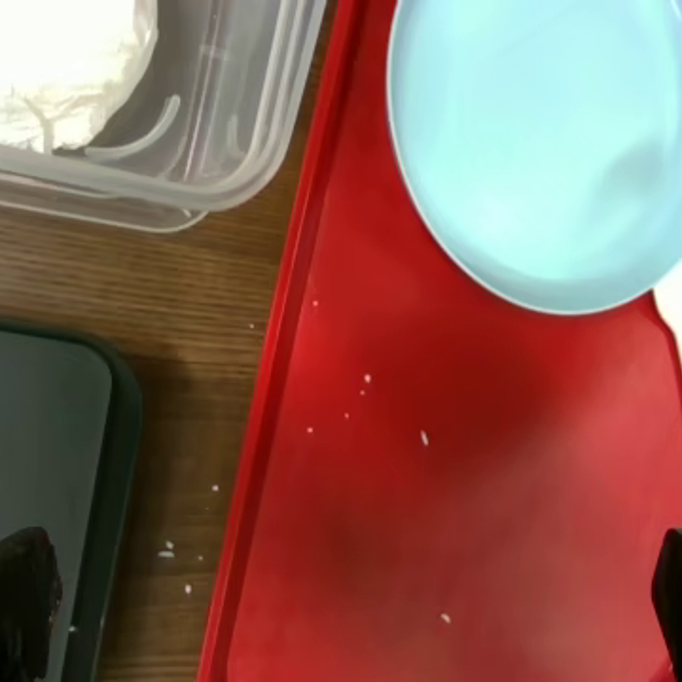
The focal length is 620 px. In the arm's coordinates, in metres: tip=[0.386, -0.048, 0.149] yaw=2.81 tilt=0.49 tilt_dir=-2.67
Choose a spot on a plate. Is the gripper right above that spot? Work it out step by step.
Plate: pixel (559, 141)
Going straight down, the gripper lands at: (219, 384)
Gap right in the picture ≈ 0.154 m
Gap up in the picture ≈ 0.106 m
Picture right, in the arm's axes = (cos(yaw), sin(yaw)) = (cos(2.81), sin(2.81)) = (-0.946, 0.326)
Picture up, in the arm's axes = (-sin(yaw), cos(yaw)) = (-0.326, -0.946)
Move = gap right · picture right + gap up · picture up = 0.154 · (-0.946, 0.326) + 0.106 · (-0.326, -0.946) = (-0.180, -0.050) m
Target = tip + move = (0.386, -0.048) + (-0.180, -0.050) = (0.206, -0.098) m
Distance to move = √((-0.180)² + (-0.050)²) = 0.187 m
Lined up (within 0.02 m)? 0.187 ≥ 0.02, so no
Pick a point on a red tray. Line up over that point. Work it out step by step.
Red tray: pixel (514, 495)
Going straight down, the gripper lands at: (219, 384)
Gap right in the picture ≈ 0.140 m
Gap up in the picture ≈ -0.063 m
Picture right, in the arm's axes = (cos(yaw), sin(yaw)) = (cos(2.81), sin(2.81)) = (-0.946, 0.326)
Picture up, in the arm's axes = (-sin(yaw), cos(yaw)) = (-0.326, -0.946)
Move = gap right · picture right + gap up · picture up = 0.140 · (-0.946, 0.326) + (-0.063) · (-0.326, -0.946) = (-0.112, 0.105) m
Target = tip + move = (0.386, -0.048) + (-0.112, 0.105) = (0.274, 0.057) m
Distance to move = √((-0.112)² + 0.105²) = 0.154 m
Lined up before the move (within 0.02 m)? 0.154 ≥ 0.02, so no
